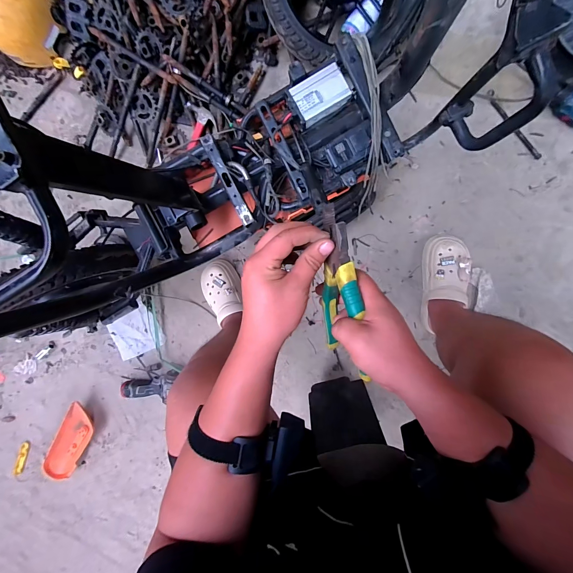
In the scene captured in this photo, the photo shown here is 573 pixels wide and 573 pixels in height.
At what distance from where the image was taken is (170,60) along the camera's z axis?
780mm

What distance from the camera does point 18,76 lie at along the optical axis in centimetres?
96.2

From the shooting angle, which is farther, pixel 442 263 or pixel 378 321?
pixel 442 263

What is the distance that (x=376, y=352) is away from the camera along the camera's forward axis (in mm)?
267

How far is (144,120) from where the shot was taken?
2.862ft

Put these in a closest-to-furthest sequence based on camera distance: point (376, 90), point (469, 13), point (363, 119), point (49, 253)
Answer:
point (49, 253) < point (376, 90) < point (363, 119) < point (469, 13)

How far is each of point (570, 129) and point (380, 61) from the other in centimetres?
63.8

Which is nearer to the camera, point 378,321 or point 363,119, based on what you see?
point 378,321

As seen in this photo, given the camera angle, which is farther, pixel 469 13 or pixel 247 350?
pixel 469 13

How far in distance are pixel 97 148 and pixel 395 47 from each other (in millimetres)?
918

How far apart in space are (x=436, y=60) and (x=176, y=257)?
2.910ft

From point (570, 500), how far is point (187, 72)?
1.062 metres

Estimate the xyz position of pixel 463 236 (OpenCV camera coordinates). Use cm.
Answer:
(49.9, -14.1, 81.3)

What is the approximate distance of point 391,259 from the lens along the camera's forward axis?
2.768 ft

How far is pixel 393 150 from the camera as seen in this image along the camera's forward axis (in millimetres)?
519

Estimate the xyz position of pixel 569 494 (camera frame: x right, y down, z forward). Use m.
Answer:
(0.237, 0.174, 0.241)

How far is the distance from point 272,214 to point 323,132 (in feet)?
0.613

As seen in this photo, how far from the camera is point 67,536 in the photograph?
3.605ft

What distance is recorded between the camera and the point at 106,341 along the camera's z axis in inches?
38.91

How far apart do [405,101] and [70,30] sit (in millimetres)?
984

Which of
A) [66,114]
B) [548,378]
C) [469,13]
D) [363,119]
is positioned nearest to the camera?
[548,378]

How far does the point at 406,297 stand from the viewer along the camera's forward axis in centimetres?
85.2

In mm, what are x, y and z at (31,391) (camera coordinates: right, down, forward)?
(-920, 380, 1037)
